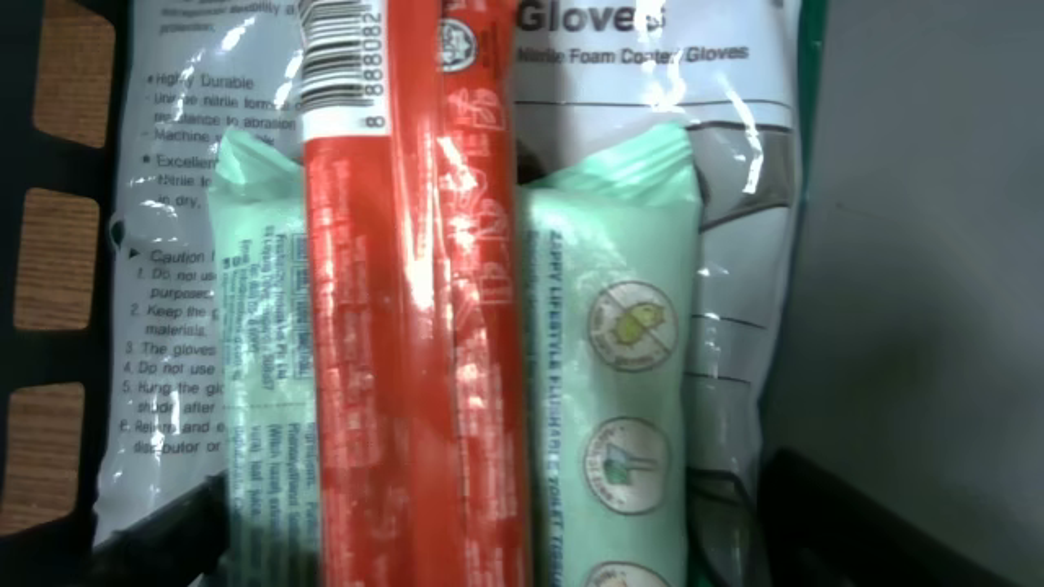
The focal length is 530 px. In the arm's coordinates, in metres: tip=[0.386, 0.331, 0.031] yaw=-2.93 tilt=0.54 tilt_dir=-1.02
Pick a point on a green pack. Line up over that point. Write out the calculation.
Green pack: pixel (614, 209)
Spot straight below the gripper: (517, 481)
Error right in the image ≈ 0.017 m
Error up in the image ≈ 0.045 m
Image right, in the arm's axes = (cos(yaw), sin(yaw)) = (cos(-2.93), sin(-2.93)) = (-0.978, -0.210)
Image up, in the arm's axes = (-sin(yaw), cos(yaw)) = (0.210, -0.978)
Move = error right × image right + error up × image up = 0.017 × (-0.978, -0.210) + 0.045 × (0.210, -0.978) = (-0.007, -0.048) m
Goal = tip + move = (0.386, 0.331) + (-0.007, -0.048) = (0.379, 0.283) m
Length of the move = √((-0.007)² + (-0.048)²) = 0.049 m
Lined up to begin with (within 0.02 m)? 0.049 ≥ 0.02, so no
